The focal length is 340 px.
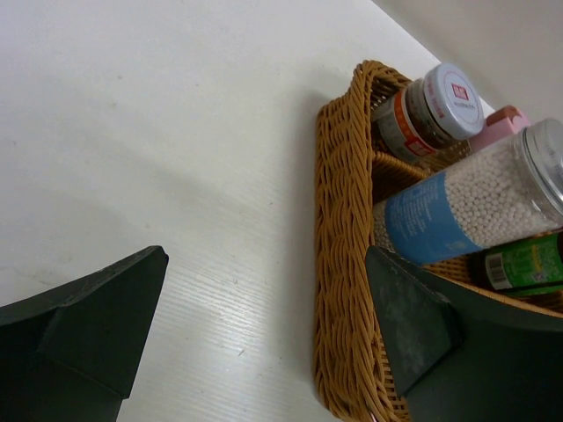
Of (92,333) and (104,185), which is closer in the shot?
(92,333)

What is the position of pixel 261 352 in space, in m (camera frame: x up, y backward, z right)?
(-0.090, -0.225, -0.009)

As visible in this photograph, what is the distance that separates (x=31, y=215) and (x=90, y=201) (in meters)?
0.030

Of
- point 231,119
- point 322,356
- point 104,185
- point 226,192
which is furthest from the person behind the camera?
point 231,119

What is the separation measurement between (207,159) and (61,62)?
0.111m

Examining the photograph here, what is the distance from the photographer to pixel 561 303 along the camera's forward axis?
336 mm

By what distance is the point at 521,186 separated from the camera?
0.180 m

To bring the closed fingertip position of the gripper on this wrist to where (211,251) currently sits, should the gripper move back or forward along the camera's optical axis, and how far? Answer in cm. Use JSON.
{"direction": "forward", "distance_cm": 8.1}

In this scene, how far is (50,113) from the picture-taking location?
8.16 inches

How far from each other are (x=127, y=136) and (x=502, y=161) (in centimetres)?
22.9

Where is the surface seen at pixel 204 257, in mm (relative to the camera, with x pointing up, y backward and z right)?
(-27, -227, -47)

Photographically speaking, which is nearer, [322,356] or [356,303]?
[356,303]

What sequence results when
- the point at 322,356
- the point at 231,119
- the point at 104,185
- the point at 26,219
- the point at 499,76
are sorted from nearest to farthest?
1. the point at 26,219
2. the point at 104,185
3. the point at 322,356
4. the point at 231,119
5. the point at 499,76

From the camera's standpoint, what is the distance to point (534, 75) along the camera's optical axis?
53.0cm

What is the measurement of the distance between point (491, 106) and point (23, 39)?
26.04 inches

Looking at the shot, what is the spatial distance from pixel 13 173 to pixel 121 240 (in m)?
0.067

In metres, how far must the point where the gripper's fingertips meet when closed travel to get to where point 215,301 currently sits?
0.087

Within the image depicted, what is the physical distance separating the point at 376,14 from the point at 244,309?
0.440 metres

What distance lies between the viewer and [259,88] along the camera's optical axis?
30.3 centimetres

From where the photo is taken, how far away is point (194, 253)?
224mm

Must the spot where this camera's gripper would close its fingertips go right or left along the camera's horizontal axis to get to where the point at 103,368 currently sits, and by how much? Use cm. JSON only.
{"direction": "left", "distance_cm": 4.6}

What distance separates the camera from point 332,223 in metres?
0.261

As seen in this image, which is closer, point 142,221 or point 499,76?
point 142,221

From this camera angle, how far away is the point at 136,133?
0.231 meters

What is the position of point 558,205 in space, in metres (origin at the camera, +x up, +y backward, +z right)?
(0.005, -0.172, 0.144)

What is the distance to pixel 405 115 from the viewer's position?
0.270m

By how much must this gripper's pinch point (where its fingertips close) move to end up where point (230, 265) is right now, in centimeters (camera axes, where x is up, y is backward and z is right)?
(-1.7, -8.4, -2.6)
